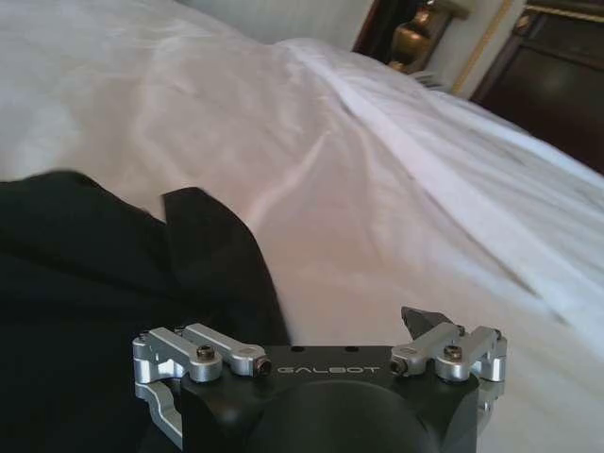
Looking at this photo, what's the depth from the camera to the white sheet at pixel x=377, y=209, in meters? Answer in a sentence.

Seen from the camera, the white sheet at pixel x=377, y=209 lies at a depth of 0.429 m.

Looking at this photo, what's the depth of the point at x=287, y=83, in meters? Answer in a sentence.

Seen from the camera, the point at x=287, y=83 lies at a depth of 0.702 m.

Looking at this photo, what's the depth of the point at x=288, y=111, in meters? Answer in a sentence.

Seen from the camera, the point at x=288, y=111 lies at a depth of 0.565 m.

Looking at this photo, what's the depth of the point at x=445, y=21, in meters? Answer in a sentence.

Seen from the camera, the point at x=445, y=21 lies at a depth of 2.091 m.

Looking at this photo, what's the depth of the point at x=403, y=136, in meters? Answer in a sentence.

Seen from the camera, the point at x=403, y=136 lies at a depth of 0.619 m.

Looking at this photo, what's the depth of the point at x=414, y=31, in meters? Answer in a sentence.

Seen from the camera, the point at x=414, y=31 lies at a depth of 1.936 m.

